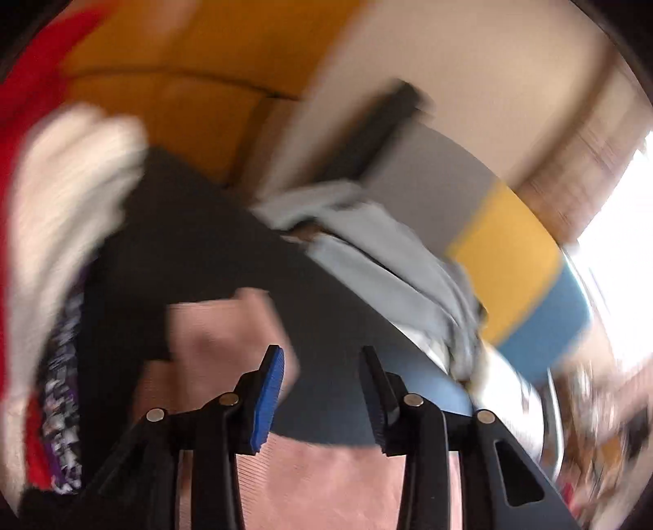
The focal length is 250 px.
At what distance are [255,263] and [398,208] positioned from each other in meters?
0.61

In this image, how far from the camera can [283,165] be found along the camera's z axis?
1.19 meters

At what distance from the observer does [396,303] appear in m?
0.56

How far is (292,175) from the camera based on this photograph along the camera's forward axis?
118.8 cm

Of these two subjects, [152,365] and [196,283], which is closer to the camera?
[152,365]

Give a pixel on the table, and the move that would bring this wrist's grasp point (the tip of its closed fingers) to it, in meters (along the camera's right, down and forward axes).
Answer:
(229, 253), offset (-0.120, -0.074, 0.179)

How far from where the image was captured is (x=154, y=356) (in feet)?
0.57

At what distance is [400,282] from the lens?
1.878 feet

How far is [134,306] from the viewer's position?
0.625ft

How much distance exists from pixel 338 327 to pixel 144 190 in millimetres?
359

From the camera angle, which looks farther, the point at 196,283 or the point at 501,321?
the point at 501,321

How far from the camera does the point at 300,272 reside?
354 mm

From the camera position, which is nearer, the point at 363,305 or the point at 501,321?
the point at 363,305

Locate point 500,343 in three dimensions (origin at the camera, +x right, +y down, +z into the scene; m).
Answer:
(0.674, 0.226, 0.749)

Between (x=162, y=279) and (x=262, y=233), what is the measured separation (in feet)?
0.58

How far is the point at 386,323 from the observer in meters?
0.37

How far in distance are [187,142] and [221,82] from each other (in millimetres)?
226

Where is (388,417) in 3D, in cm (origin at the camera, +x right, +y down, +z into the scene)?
(2.2, 4.4, 7.2)
